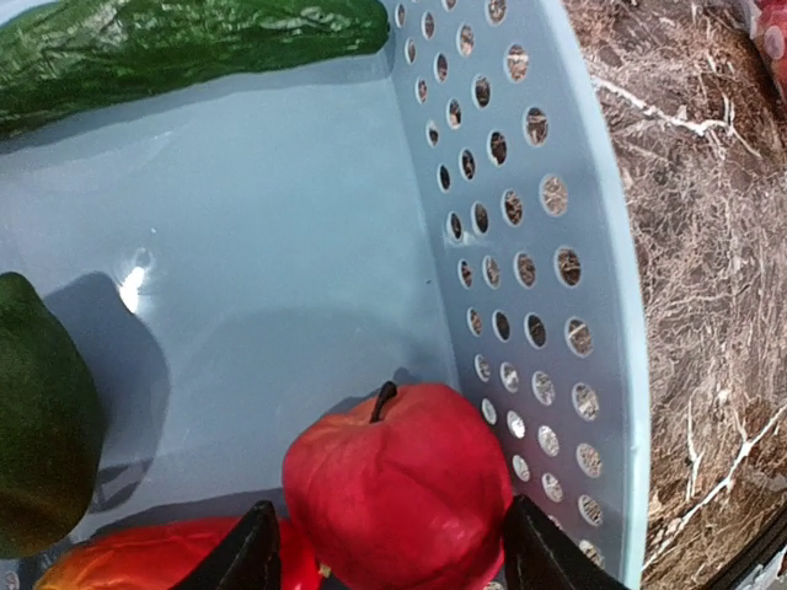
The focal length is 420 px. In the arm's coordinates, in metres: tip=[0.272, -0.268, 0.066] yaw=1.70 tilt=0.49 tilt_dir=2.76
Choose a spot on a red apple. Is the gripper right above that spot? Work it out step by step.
Red apple: pixel (397, 484)
Going straight down, the gripper lands at: (393, 520)
Error right in the picture: about -0.001 m
Error up in the picture: about 0.013 m
Picture right, in the arm's axes = (cos(yaw), sin(yaw)) = (cos(1.70), sin(1.70)) = (-0.129, 0.992)
Picture up, in the arm's axes = (-sin(yaw), cos(yaw)) = (-0.992, -0.129)
Move = error right * picture right + error up * picture up = -0.001 * (-0.129, 0.992) + 0.013 * (-0.992, -0.129) = (-0.013, -0.003) m
New position = tip + move = (0.272, -0.268) + (-0.013, -0.003) = (0.259, -0.271) m
Length of the move = sqrt((-0.013)^2 + (-0.003)^2) = 0.013 m
Lined up (within 0.02 m)? 0.013 < 0.02, so yes
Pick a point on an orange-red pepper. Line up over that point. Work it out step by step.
Orange-red pepper: pixel (145, 558)
Going straight down, the gripper lands at: (393, 520)
Error right in the picture: about -0.069 m
Error up in the picture: about -0.020 m
Picture right, in the arm's axes = (cos(yaw), sin(yaw)) = (cos(1.70), sin(1.70)) = (-0.129, 0.992)
Picture up, in the arm's axes = (-sin(yaw), cos(yaw)) = (-0.992, -0.129)
Move = error right * picture right + error up * picture up = -0.069 * (-0.129, 0.992) + (-0.020) * (-0.992, -0.129) = (0.029, -0.066) m
New position = tip + move = (0.272, -0.268) + (0.029, -0.066) = (0.301, -0.334) m
Length of the move = sqrt(0.029^2 + (-0.066)^2) = 0.072 m
Lined up before moving (within 0.02 m)? 0.072 >= 0.02, so no
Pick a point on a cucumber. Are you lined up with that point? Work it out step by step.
Cucumber: pixel (75, 55)
Going straight down, the gripper lands at: (393, 520)
Error right in the picture: about -0.090 m
Error up in the picture: about 0.127 m
Picture right, in the arm's axes = (cos(yaw), sin(yaw)) = (cos(1.70), sin(1.70)) = (-0.129, 0.992)
Picture up, in the arm's axes = (-sin(yaw), cos(yaw)) = (-0.992, -0.129)
Move = error right * picture right + error up * picture up = -0.090 * (-0.129, 0.992) + 0.127 * (-0.992, -0.129) = (-0.114, -0.106) m
New position = tip + move = (0.272, -0.268) + (-0.114, -0.106) = (0.158, -0.374) m
Length of the move = sqrt((-0.114)^2 + (-0.106)^2) = 0.156 m
Lined up (within 0.02 m)? 0.156 >= 0.02, so no
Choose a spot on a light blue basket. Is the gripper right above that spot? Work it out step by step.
Light blue basket: pixel (301, 255)
Going straight down, the gripper lands at: (393, 520)
Error right in the picture: about -0.017 m
Error up in the picture: about 0.068 m
Picture right, in the arm's axes = (cos(yaw), sin(yaw)) = (cos(1.70), sin(1.70)) = (-0.129, 0.992)
Picture up, in the arm's axes = (-sin(yaw), cos(yaw)) = (-0.992, -0.129)
Move = error right * picture right + error up * picture up = -0.017 * (-0.129, 0.992) + 0.068 * (-0.992, -0.129) = (-0.065, -0.026) m
New position = tip + move = (0.272, -0.268) + (-0.065, -0.026) = (0.207, -0.294) m
Length of the move = sqrt((-0.065)^2 + (-0.026)^2) = 0.070 m
Lined up (within 0.02 m)? 0.070 >= 0.02, so no
